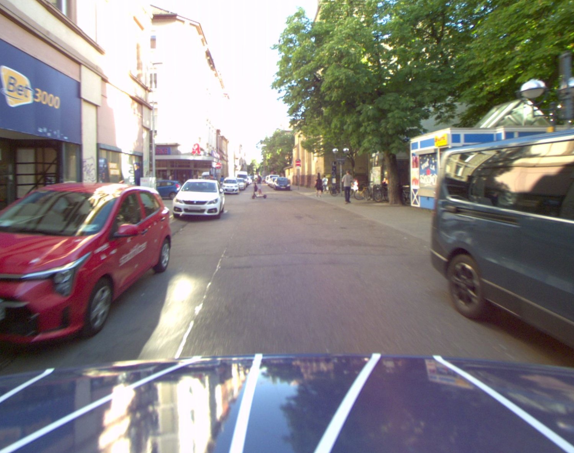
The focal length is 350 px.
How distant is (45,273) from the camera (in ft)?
10.2

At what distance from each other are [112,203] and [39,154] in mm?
6548

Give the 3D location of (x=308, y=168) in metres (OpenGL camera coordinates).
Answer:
(2.56, 7.68, -44.75)

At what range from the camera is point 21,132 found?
23.4ft

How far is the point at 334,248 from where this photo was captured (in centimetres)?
829

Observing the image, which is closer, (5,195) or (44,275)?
(44,275)

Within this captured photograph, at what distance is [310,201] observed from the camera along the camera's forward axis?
22.1 m

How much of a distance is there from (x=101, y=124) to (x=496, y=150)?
13664 mm

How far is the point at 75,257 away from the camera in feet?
11.2

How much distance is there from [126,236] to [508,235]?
169 inches

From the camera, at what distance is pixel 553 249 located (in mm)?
2818

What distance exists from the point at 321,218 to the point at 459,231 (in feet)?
31.8

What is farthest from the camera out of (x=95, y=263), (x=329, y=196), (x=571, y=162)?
(x=329, y=196)

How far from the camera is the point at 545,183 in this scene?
10.1 feet

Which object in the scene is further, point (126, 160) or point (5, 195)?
point (126, 160)

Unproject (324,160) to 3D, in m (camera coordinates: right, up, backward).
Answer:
(3.53, 6.69, -34.12)

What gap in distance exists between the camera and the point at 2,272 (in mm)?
3017

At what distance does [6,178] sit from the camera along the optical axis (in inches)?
389

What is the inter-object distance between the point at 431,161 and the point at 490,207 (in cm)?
1100

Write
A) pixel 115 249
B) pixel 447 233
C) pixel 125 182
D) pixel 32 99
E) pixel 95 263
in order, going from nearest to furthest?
pixel 95 263, pixel 115 249, pixel 447 233, pixel 32 99, pixel 125 182

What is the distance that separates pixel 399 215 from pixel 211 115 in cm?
3088

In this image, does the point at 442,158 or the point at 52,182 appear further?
the point at 442,158

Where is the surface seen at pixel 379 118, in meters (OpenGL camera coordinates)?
(4.28, 5.12, -16.18)
